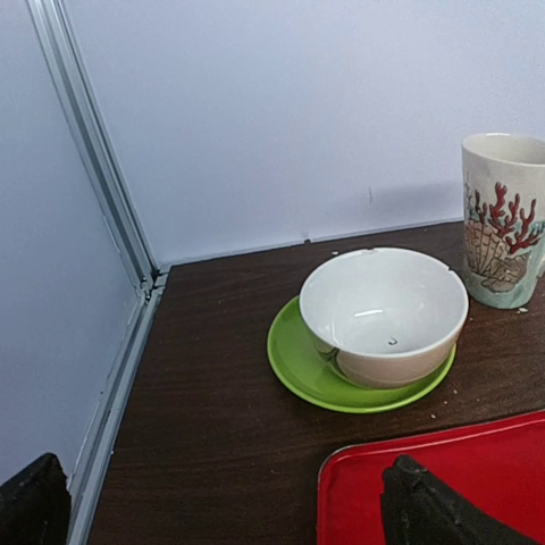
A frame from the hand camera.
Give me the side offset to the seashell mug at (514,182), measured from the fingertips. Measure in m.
Close to 0.210 m to the right.
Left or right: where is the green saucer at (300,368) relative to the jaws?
Right, judging by the image.
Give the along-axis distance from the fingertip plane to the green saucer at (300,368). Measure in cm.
16.9 cm in the pointing direction.
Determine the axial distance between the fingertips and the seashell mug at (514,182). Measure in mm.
163 mm along the approach axis.
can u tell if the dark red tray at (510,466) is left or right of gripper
Right.
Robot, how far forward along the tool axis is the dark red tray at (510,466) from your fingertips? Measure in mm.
Roughly 50 mm ahead of the tips.
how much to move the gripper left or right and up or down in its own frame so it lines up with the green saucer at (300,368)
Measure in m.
It's 0.058 m to the right and 0.089 m down in the gripper's frame.
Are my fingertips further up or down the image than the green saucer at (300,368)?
In the image, the fingertips appear further down.
